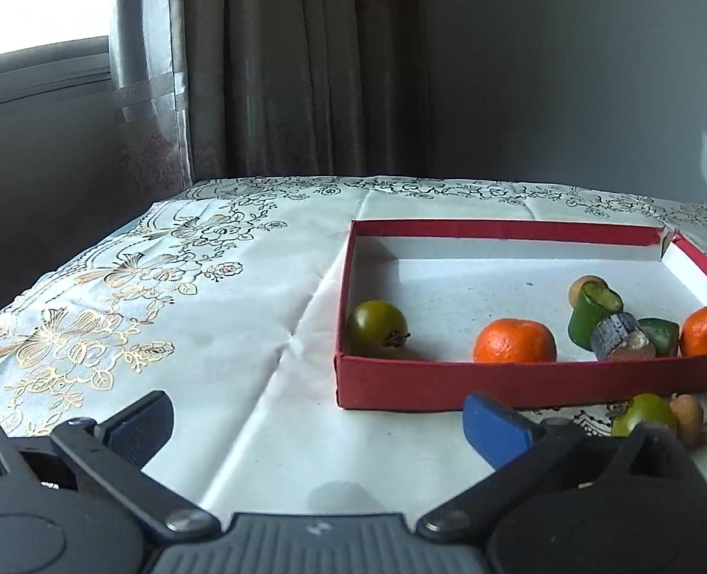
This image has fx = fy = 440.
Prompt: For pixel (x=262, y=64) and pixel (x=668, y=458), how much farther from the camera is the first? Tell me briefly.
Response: Subtracting the depth of pixel (x=668, y=458) from that of pixel (x=262, y=64) gives 611 mm.

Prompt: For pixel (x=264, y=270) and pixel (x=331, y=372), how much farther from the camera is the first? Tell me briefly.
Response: Subtracting the depth of pixel (x=331, y=372) from that of pixel (x=264, y=270) gives 119 mm.

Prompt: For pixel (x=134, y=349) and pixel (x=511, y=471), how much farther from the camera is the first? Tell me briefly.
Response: Subtracting the depth of pixel (x=511, y=471) from that of pixel (x=134, y=349) gives 186 mm.

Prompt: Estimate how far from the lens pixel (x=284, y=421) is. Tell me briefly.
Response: Pixel (x=284, y=421) sits 211 mm from the camera.

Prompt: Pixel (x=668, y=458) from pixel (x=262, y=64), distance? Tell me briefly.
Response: The straight-line distance between pixel (x=668, y=458) and pixel (x=262, y=64) is 778 mm.

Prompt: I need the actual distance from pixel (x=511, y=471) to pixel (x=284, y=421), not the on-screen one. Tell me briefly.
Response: In the real scene, pixel (x=511, y=471) and pixel (x=284, y=421) are separated by 154 mm, point to point.

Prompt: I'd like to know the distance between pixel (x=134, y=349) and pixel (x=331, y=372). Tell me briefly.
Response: In the real scene, pixel (x=134, y=349) and pixel (x=331, y=372) are separated by 131 mm, point to point.

